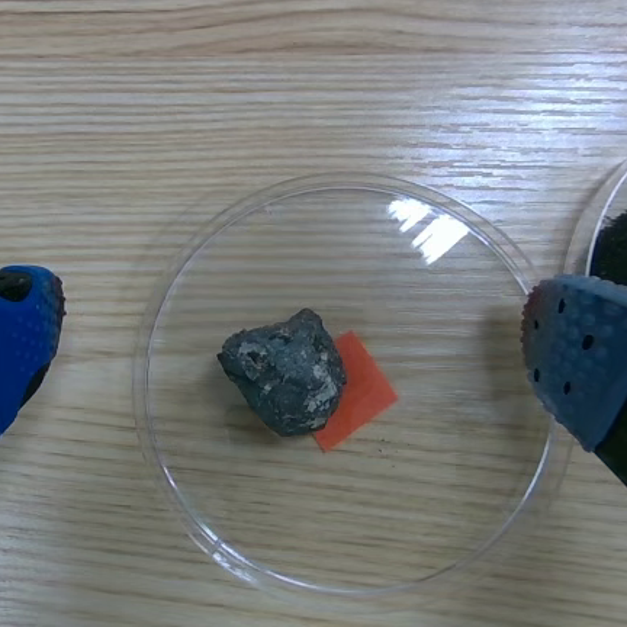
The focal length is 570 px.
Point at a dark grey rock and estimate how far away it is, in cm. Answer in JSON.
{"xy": [286, 369], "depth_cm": 11.6}
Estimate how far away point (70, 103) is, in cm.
14.3
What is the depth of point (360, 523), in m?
0.12
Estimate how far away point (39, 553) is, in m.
0.13
